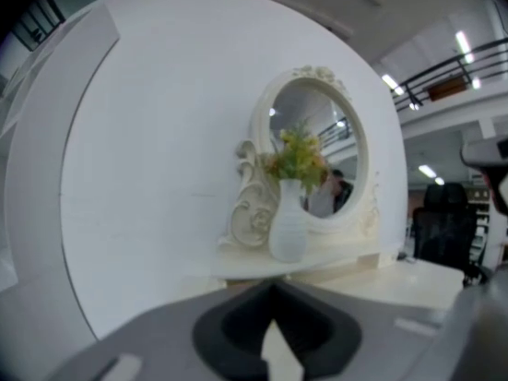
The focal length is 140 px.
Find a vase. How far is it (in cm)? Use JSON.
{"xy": [289, 234], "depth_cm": 30.8}
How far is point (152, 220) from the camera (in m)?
0.339
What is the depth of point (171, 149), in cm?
34.2
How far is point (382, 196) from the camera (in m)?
0.565
